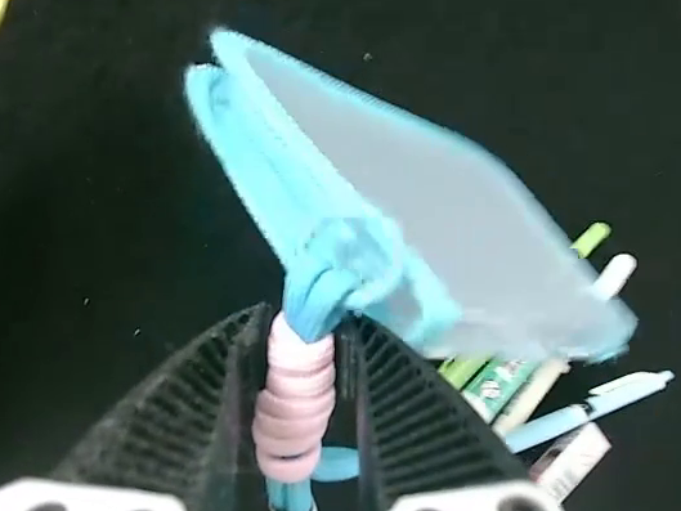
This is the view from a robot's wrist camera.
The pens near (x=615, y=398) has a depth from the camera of 32.2 cm.
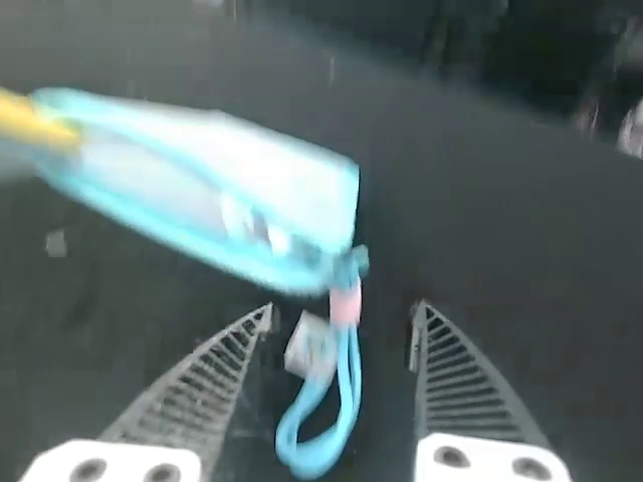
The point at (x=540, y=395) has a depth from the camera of 25.3 cm.
